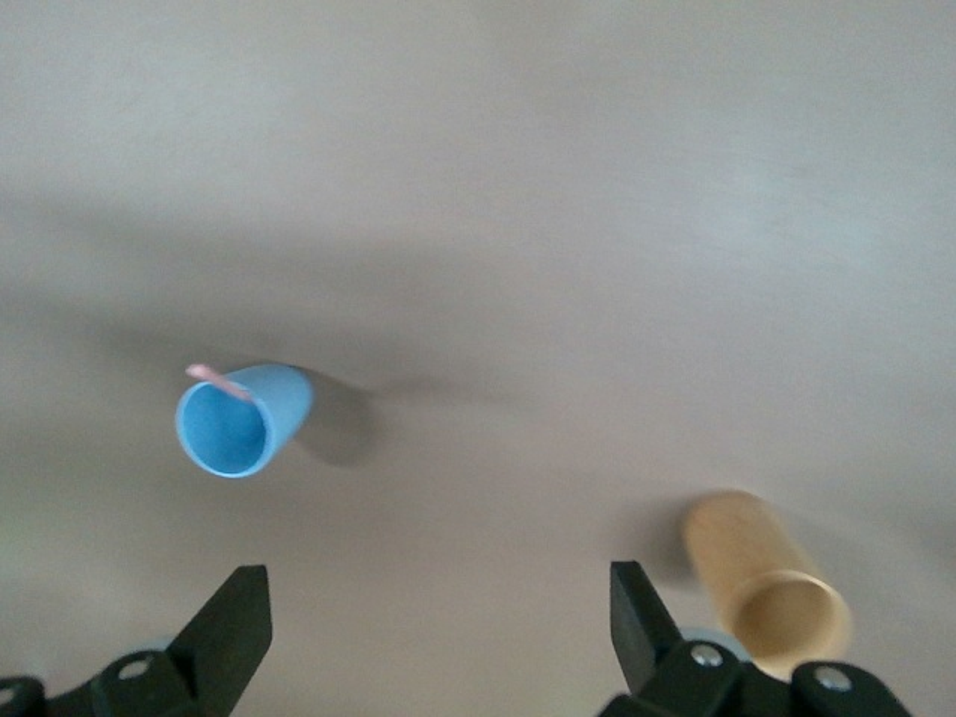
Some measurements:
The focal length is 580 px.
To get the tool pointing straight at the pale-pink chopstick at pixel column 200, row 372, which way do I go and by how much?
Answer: left: 0.197 m; up: 0.020 m
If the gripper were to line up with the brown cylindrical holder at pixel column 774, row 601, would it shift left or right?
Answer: right
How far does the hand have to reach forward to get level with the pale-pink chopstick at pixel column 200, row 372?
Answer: 0.273 m
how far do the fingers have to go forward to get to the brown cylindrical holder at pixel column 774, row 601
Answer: 0.265 m
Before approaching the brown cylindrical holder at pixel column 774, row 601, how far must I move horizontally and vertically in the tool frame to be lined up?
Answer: right: 0.242 m; down: 0.160 m
